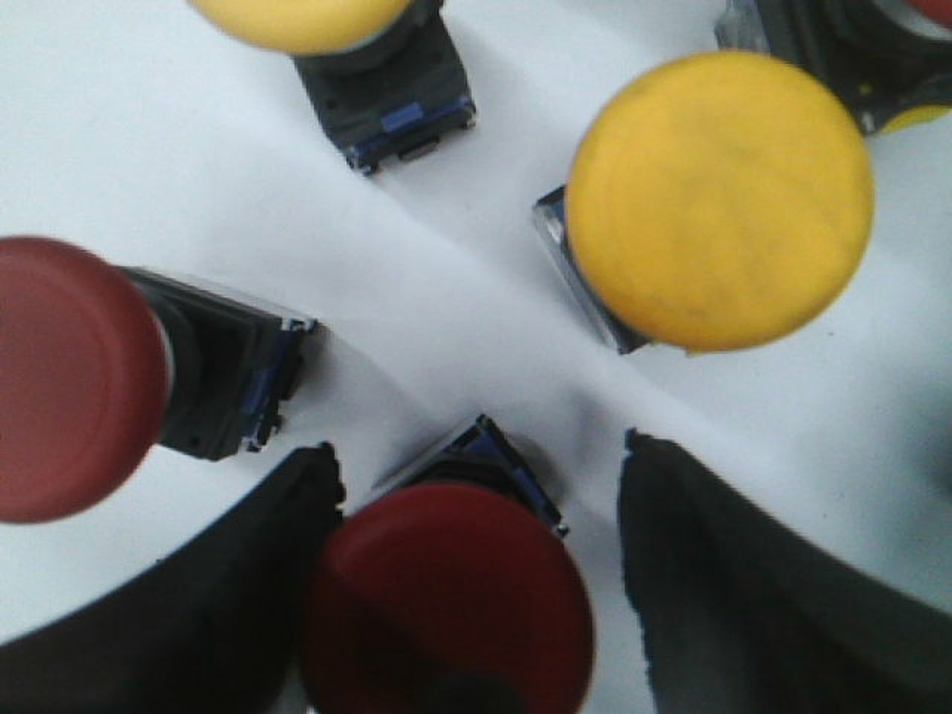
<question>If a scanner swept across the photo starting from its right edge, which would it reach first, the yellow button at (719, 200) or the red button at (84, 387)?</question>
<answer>the yellow button</answer>
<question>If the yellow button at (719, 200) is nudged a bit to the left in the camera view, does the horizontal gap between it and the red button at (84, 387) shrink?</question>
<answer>yes</answer>
